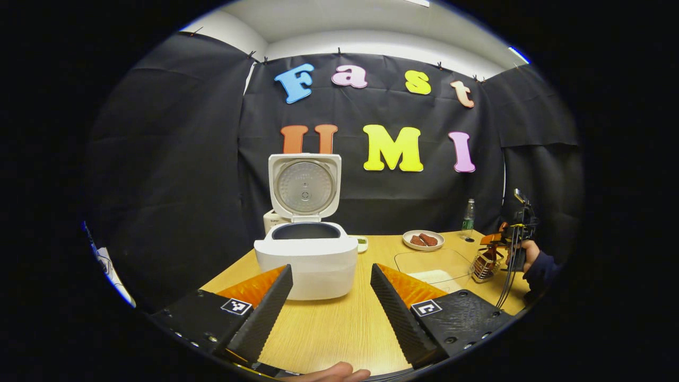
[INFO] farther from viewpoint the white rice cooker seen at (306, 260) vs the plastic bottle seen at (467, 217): The plastic bottle
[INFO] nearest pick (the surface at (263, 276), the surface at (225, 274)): The surface at (263, 276)
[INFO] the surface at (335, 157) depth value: 19.3in
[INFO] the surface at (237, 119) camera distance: 28.6in
